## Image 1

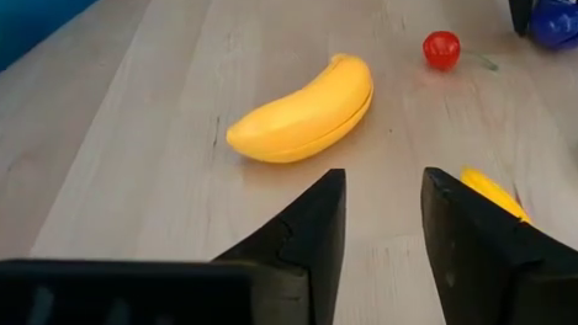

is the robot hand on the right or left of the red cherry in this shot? left
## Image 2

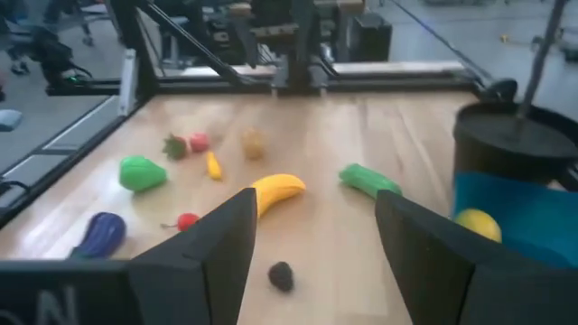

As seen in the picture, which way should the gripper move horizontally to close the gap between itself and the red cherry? left
